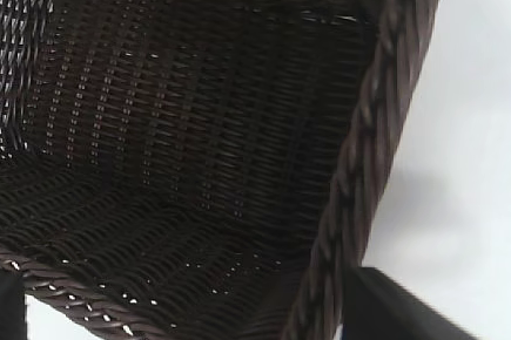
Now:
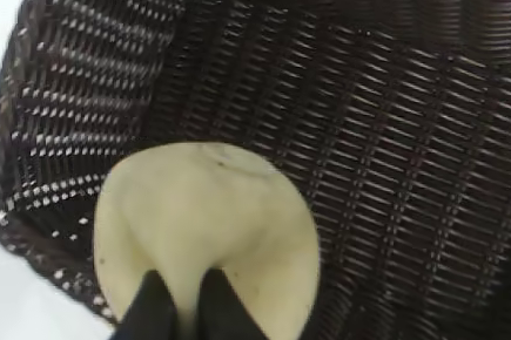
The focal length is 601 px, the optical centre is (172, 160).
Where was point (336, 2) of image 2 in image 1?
out of view
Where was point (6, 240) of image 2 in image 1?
out of view
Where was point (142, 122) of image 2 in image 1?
[24, 102]
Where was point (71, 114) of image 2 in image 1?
out of view
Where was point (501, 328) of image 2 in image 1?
[297, 234]
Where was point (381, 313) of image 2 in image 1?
[202, 234]
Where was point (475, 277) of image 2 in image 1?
[275, 192]
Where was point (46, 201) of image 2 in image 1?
out of view
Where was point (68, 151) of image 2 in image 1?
out of view
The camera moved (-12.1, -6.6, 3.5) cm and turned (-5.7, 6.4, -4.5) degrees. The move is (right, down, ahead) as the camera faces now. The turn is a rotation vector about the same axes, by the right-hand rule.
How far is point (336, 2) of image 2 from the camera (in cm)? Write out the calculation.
Same point in image 1: out of view, so can't triangulate
Depth by eye ≈ 29.7 cm
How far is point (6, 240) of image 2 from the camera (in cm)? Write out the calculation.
Same point in image 1: out of view, so can't triangulate
Depth by eye ≈ 28.4 cm
